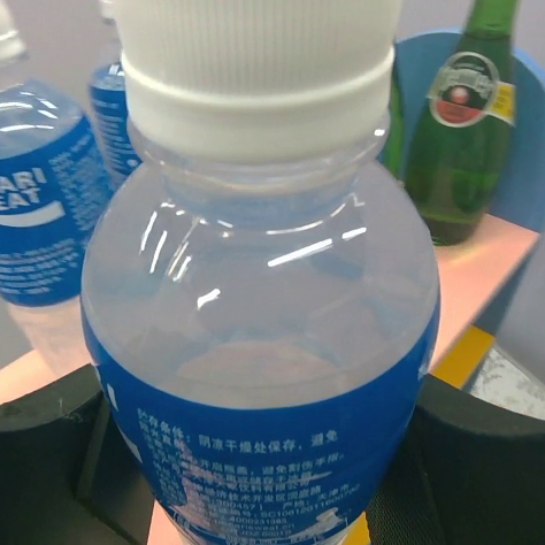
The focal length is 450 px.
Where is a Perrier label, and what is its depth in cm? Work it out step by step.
Position in the image: (459, 147)
Edge pixels: (429, 102), (511, 129)
Size in pixels = √((511 - 429)² + (129 - 102)²) = 86 px
Real size ≈ 5.8 cm
Distance from the camera = focal length · real size / size in pixels = 450 · 5.8 / 86 = 30.3 cm
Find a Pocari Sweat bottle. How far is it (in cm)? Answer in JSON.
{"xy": [14, 160], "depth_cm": 16.0}
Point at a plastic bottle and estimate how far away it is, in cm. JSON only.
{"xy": [106, 79], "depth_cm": 20.6}
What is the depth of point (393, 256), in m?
0.063
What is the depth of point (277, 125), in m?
0.048
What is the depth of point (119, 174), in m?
0.228
